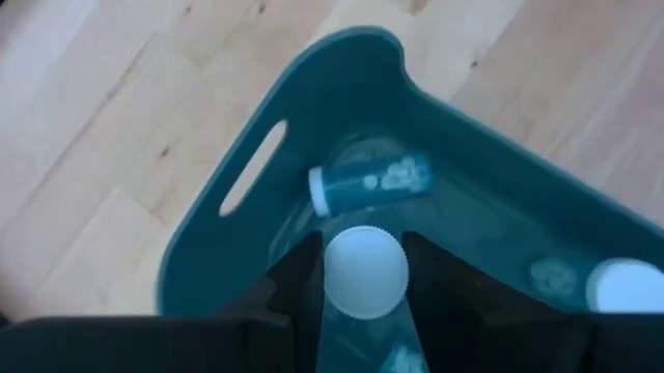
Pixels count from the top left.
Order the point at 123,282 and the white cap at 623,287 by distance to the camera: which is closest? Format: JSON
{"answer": "white cap at 623,287"}
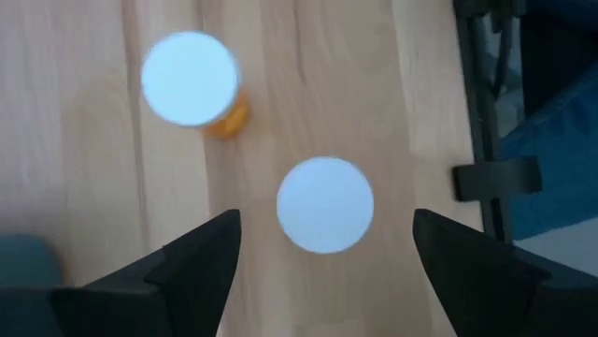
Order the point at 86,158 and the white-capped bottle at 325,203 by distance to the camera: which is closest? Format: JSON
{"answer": "white-capped bottle at 325,203"}
